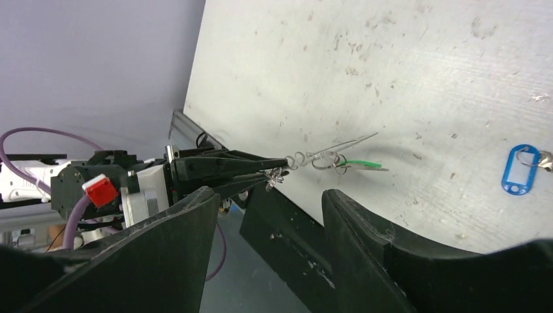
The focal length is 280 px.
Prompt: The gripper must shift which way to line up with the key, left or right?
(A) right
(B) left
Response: A

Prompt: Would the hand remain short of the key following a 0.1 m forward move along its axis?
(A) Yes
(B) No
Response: B

